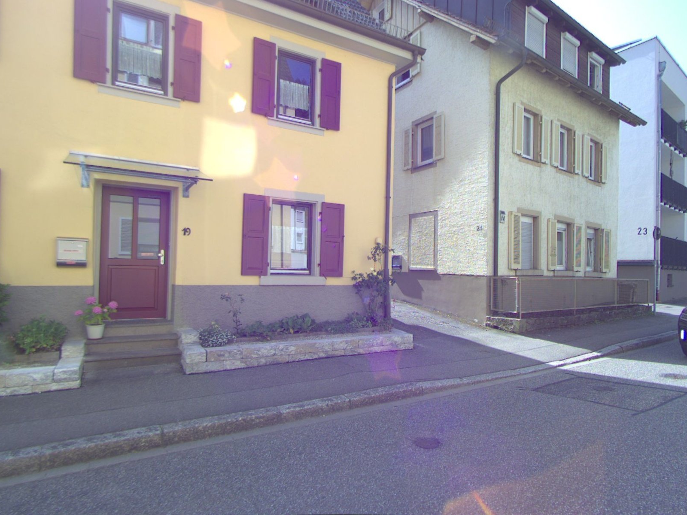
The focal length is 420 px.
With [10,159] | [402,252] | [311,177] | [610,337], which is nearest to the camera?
[10,159]

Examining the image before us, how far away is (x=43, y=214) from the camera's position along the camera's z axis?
600cm

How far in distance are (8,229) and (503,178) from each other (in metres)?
10.3

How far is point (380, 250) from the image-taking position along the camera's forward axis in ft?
28.1

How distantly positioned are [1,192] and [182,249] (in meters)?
2.42

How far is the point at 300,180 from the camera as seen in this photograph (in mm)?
7951

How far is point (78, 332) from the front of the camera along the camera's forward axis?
20.2 feet

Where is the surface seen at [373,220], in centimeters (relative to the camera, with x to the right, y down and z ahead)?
(63, -74, 881)

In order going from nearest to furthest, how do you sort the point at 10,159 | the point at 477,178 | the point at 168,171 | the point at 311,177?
the point at 10,159 < the point at 168,171 < the point at 311,177 < the point at 477,178

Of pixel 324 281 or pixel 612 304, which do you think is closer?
pixel 324 281

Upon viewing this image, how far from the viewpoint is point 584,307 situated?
1187cm

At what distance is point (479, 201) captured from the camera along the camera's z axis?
34.9 ft

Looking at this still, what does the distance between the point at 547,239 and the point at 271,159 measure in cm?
866

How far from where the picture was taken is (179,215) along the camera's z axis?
22.6ft

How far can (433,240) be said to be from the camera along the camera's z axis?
474 inches

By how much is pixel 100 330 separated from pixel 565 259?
1273 cm

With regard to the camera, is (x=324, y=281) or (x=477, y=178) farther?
(x=477, y=178)

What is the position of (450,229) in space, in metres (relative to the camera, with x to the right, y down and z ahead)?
(2.90, -0.72, 11.48)

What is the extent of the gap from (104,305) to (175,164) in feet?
7.64

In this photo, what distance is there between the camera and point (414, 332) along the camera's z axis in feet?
29.6

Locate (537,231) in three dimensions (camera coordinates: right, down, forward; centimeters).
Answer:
(554, -70, 1204)

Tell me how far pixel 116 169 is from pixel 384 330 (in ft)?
16.3

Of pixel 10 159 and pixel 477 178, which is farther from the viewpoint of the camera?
pixel 477 178
